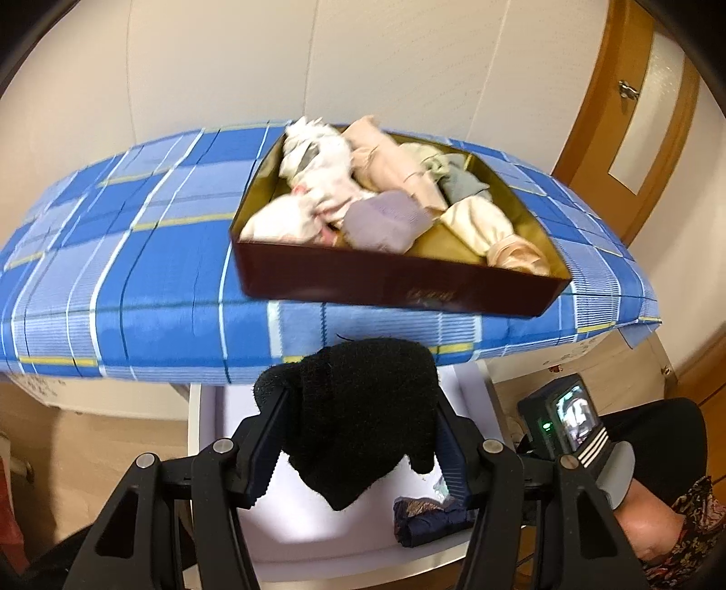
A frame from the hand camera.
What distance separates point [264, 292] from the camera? Roughly 19.2 centimeters from the viewpoint.
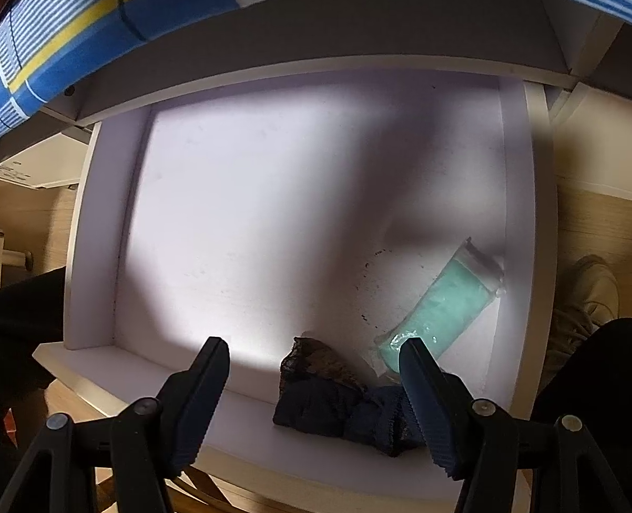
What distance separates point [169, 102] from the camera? Roughly 34.9 centimeters from the viewpoint.
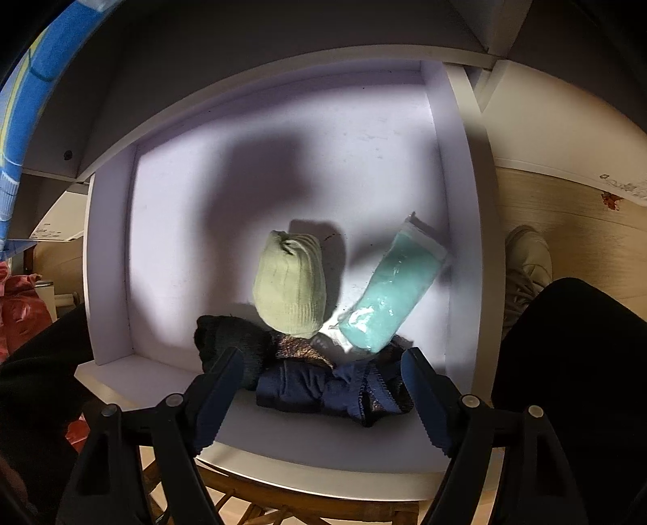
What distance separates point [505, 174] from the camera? Roughly 25.9 centimeters from the viewpoint.
